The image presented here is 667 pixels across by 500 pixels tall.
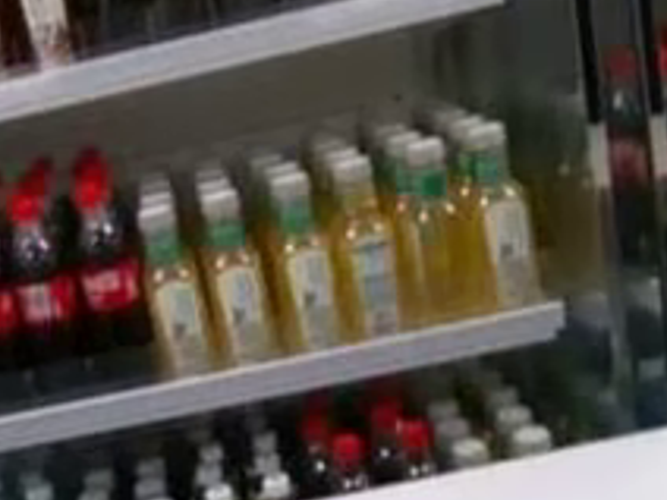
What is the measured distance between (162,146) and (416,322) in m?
0.451

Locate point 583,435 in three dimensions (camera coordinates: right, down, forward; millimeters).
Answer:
(266, 206, 1215)

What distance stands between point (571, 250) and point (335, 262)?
23.9 cm

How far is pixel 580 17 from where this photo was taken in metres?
1.059

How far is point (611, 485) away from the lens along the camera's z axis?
0.619 m

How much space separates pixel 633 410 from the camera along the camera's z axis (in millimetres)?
1142

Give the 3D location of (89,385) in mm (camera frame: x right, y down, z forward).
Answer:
(-272, 151, 1134)

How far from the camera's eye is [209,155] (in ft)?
4.663

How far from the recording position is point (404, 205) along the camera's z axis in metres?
1.181

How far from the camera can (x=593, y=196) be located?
1.094 m

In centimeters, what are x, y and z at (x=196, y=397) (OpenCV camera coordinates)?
(-15.0, 16.2, 112.8)

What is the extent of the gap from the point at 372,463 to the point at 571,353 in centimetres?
24.5

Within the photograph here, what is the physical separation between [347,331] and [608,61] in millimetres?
372

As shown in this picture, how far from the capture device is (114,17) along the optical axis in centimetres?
110.7

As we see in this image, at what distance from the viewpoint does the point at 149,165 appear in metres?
1.406

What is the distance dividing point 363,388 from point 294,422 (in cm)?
9.5

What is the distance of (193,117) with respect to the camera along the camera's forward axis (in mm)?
1424
